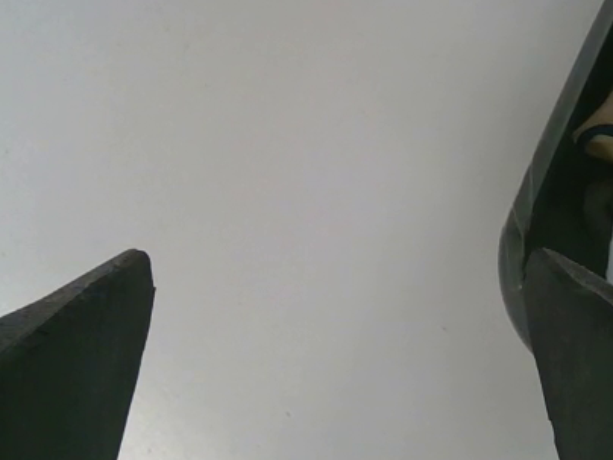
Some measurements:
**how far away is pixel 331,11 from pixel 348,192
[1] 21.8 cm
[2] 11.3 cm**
[2] 11.3 cm

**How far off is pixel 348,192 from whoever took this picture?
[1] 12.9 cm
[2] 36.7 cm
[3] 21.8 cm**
[2] 36.7 cm

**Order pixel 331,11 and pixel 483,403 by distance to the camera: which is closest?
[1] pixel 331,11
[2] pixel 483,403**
[2] pixel 483,403

